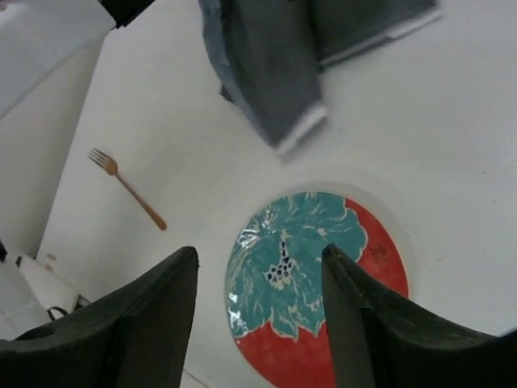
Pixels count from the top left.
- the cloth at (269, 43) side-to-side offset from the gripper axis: Right by 0.3cm
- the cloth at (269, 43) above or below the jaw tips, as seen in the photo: Above
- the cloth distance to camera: 44.6cm
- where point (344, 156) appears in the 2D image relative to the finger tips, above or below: Above
